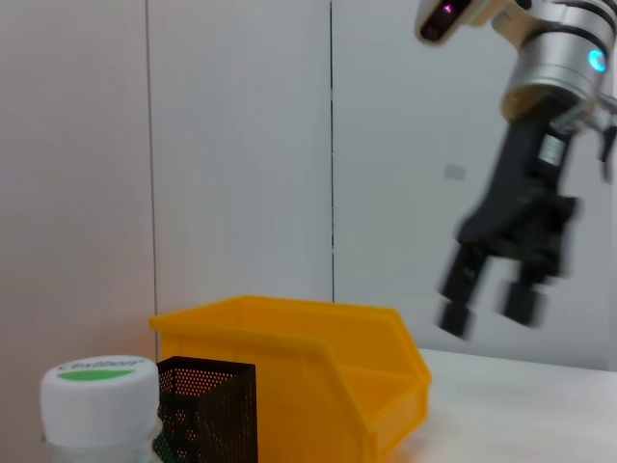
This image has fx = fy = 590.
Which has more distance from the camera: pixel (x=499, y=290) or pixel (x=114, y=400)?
pixel (x=499, y=290)
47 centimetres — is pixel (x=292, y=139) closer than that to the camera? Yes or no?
no
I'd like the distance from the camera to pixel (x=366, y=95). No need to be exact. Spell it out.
eighty-eight centimetres
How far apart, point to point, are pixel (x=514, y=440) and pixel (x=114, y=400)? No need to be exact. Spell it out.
forty-seven centimetres
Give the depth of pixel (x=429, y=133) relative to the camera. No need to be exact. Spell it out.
eighty-five centimetres
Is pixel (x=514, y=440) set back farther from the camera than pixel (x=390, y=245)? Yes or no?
no
